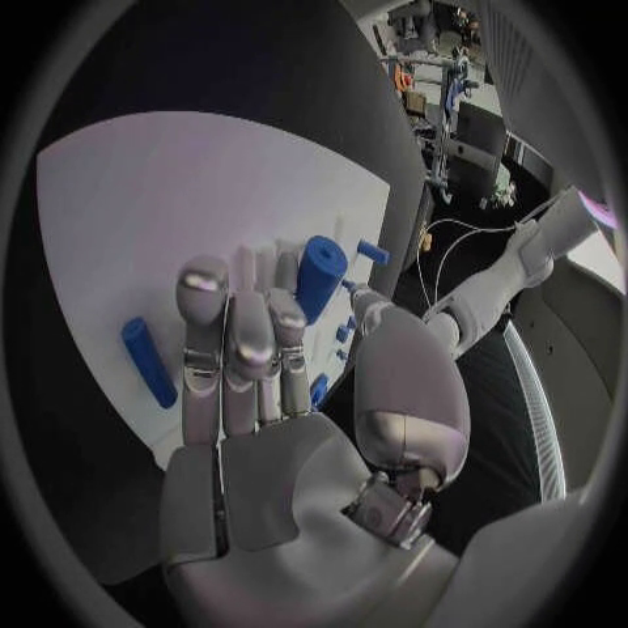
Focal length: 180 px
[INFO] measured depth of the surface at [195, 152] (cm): 6.6
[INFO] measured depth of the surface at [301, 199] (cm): 13.5
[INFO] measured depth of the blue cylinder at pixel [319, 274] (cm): 13.0
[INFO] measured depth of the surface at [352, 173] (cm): 17.4
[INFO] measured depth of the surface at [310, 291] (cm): 14.1
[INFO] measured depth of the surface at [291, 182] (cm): 12.1
